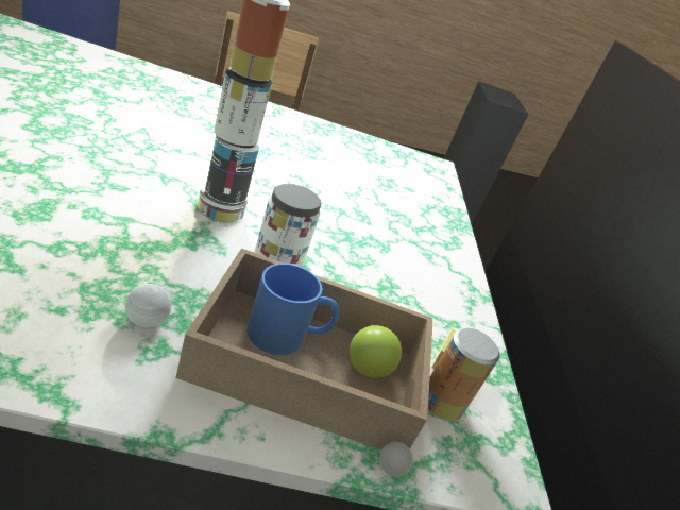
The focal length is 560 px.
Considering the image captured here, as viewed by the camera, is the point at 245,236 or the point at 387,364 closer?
the point at 387,364

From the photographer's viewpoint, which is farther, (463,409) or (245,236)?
(245,236)

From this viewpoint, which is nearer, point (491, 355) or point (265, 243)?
point (491, 355)

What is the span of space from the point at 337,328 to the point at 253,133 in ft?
1.130

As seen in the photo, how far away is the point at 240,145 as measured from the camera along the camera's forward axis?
92.0 cm

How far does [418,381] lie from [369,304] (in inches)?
5.66

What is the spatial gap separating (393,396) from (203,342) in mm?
277

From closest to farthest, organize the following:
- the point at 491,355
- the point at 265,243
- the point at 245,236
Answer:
the point at 491,355, the point at 265,243, the point at 245,236

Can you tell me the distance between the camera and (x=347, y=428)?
2.265 ft

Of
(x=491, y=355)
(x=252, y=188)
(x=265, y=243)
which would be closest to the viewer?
(x=491, y=355)

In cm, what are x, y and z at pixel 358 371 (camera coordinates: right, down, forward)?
(2.6, 16.1, 77.8)

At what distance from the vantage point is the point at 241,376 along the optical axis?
0.676 meters

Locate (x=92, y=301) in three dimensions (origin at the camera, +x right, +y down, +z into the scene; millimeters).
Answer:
(-326, 61, 758)

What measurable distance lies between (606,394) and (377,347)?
1.855ft

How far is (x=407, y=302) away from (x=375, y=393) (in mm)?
239

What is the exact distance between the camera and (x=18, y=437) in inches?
61.60

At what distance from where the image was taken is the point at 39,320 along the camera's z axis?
0.707 m

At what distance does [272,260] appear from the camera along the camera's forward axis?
2.695 ft

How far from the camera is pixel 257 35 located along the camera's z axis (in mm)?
828

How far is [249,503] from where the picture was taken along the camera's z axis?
63.05 inches

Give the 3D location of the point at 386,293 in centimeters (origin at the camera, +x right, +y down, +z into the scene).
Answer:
(8.1, 6.8, 97.3)

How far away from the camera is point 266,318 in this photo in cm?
74.5

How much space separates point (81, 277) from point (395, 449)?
481 mm
